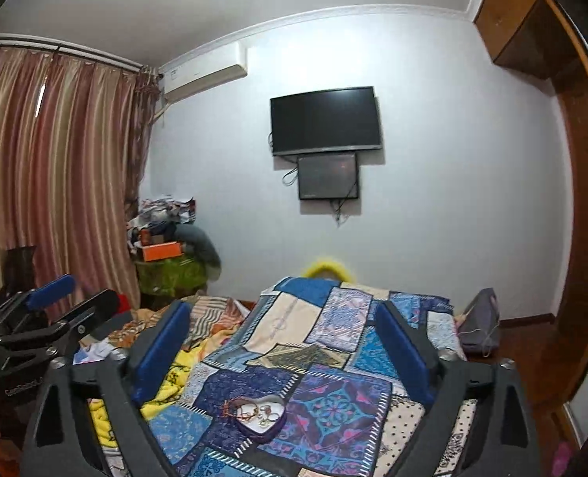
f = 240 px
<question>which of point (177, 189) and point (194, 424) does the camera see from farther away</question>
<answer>point (177, 189)</answer>
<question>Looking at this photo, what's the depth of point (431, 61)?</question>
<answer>1.18 m</answer>
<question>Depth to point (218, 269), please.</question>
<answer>1.96 m</answer>
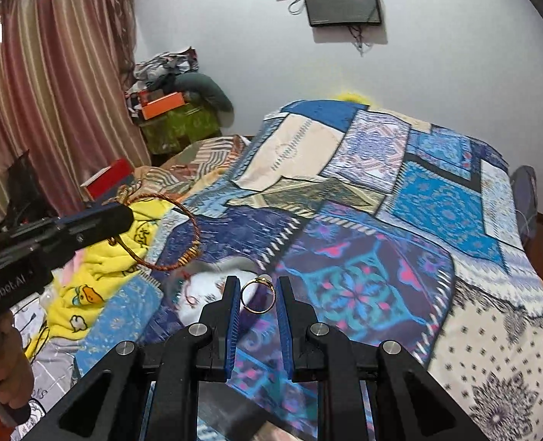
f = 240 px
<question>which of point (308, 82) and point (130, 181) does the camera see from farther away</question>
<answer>point (308, 82)</answer>
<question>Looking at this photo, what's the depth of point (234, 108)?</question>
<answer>1.60 m</answer>
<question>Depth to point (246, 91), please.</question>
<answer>1.47 m</answer>
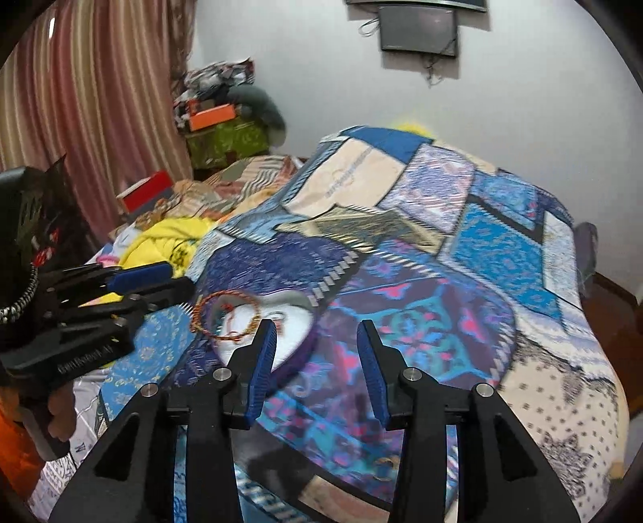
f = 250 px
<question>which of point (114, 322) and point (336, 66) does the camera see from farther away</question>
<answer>point (336, 66)</answer>
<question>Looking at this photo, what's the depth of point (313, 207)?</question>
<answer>0.50 m</answer>
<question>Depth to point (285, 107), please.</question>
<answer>1.42 m</answer>
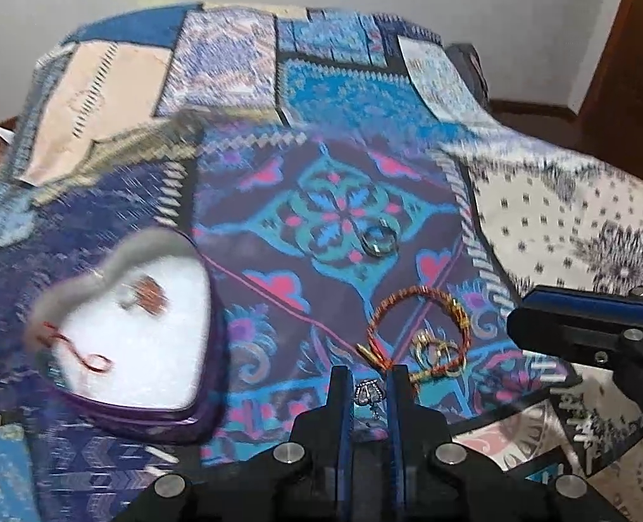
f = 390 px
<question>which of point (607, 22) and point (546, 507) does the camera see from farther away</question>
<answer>point (607, 22)</answer>
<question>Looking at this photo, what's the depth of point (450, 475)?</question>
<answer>0.07 m</answer>
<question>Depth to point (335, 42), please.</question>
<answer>0.61 m</answer>
